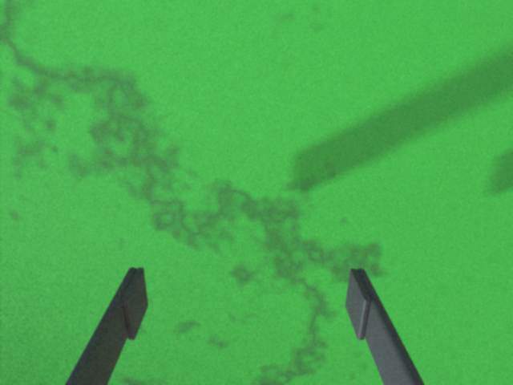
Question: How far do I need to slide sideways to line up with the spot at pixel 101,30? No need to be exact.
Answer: left 52mm

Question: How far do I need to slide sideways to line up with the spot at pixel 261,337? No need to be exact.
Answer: right 7mm

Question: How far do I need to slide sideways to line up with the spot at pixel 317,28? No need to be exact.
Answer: right 26mm

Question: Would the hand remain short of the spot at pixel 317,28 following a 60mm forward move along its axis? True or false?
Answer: false

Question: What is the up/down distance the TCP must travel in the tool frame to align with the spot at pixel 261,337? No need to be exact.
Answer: down 58mm

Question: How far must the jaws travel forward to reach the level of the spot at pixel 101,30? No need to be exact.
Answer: 34mm

